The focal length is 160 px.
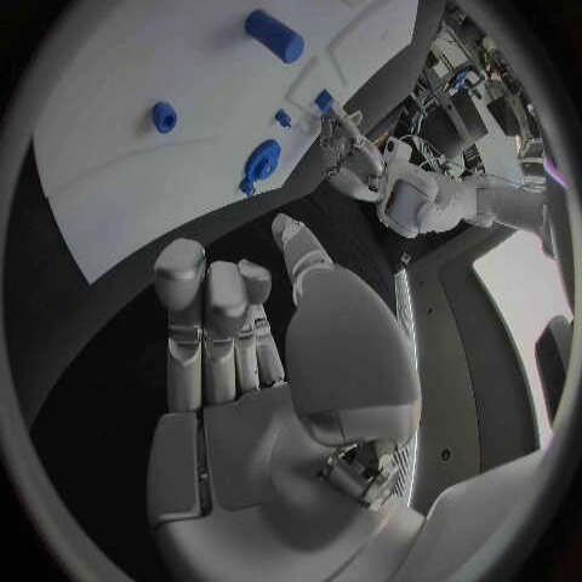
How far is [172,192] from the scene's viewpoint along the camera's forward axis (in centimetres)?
13.1

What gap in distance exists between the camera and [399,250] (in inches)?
87.10

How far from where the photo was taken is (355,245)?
5.744 ft

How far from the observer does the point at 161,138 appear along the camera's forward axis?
77mm

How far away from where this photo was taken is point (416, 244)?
2074 mm

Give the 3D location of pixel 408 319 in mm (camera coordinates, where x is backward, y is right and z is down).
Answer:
(-1749, 1566, 290)

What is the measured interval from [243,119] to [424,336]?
2180 mm

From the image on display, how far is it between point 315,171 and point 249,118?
1.506ft

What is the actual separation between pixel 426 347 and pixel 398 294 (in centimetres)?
89.2

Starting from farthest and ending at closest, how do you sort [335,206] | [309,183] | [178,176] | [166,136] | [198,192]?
[335,206]
[309,183]
[198,192]
[178,176]
[166,136]

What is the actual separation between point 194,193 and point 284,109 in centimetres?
13.6

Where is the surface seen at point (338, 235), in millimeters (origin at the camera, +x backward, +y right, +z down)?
(-1554, 529, -445)

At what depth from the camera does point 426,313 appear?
1.58 m

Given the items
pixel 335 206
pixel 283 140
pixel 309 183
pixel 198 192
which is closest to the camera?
pixel 198 192

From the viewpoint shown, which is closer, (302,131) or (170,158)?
(170,158)

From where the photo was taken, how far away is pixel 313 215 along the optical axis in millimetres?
1362

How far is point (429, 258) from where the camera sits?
1.93m

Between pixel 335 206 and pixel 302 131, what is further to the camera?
pixel 335 206

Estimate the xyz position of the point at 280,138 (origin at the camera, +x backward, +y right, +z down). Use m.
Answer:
(-0.204, -0.008, -0.183)

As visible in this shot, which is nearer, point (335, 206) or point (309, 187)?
point (309, 187)

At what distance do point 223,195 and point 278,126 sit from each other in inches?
4.38

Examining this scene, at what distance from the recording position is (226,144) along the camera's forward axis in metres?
0.14

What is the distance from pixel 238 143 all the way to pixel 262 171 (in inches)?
2.28
